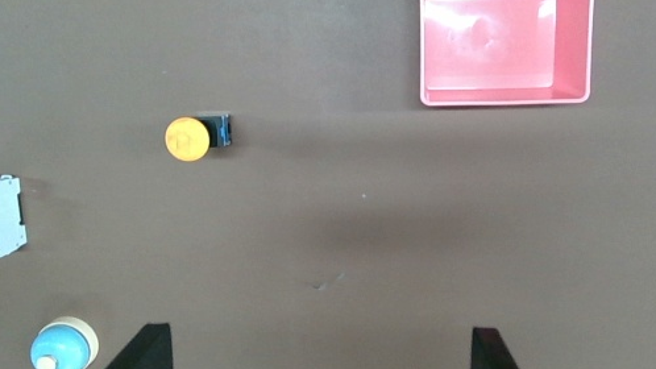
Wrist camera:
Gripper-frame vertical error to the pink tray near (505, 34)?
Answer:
5.4 inches up
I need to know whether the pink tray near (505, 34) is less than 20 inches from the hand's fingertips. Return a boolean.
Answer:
True
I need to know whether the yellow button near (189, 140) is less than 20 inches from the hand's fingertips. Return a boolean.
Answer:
True
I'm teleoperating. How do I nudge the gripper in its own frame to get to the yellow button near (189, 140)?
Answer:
5.3 inches to the left, 1.6 inches up, 11.1 inches forward
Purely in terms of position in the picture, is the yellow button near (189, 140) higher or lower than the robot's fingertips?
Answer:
Higher
